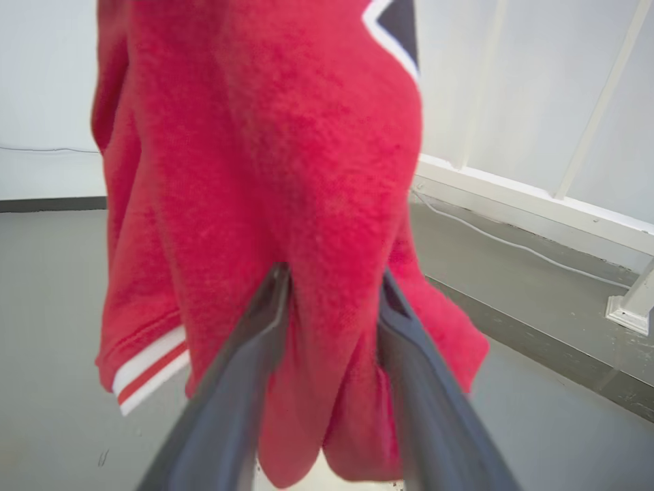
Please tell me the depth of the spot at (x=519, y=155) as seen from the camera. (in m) About 0.859 meters from the camera.
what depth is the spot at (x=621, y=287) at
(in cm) About 71.2 centimeters.
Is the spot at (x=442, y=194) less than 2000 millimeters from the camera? yes
